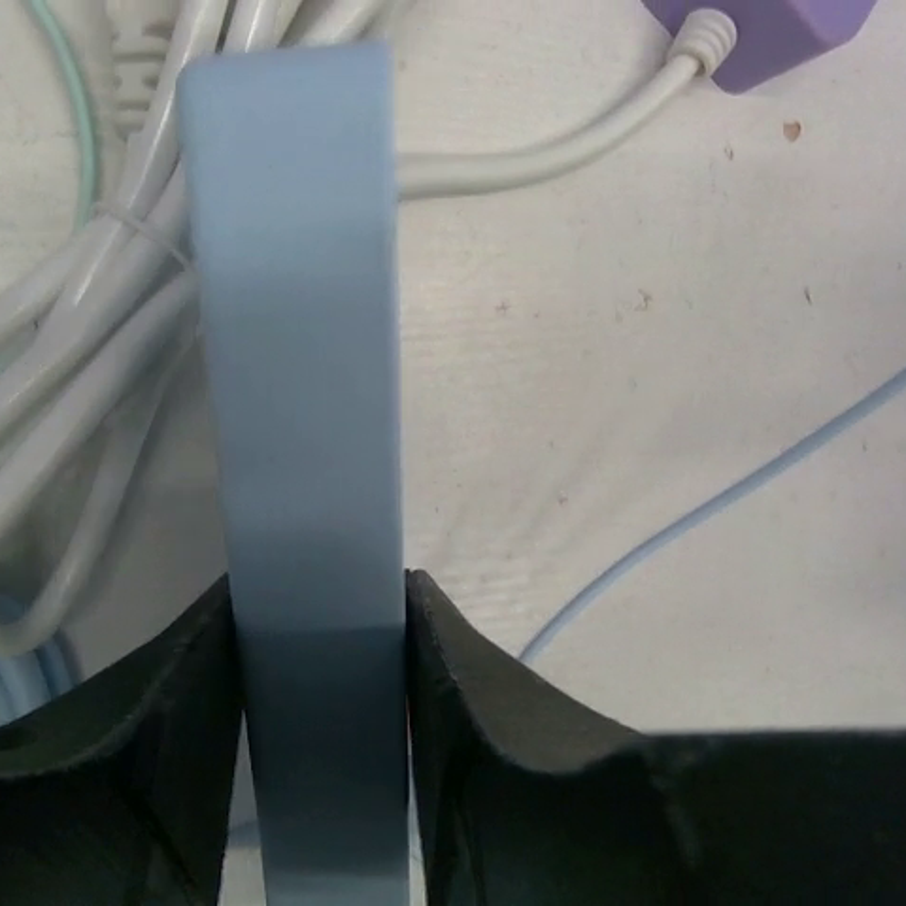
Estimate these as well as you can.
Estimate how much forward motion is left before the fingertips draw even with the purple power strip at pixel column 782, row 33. About 11.2 centimetres
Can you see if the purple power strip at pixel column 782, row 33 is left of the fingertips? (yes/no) No
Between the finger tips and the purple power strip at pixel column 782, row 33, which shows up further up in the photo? The purple power strip at pixel column 782, row 33
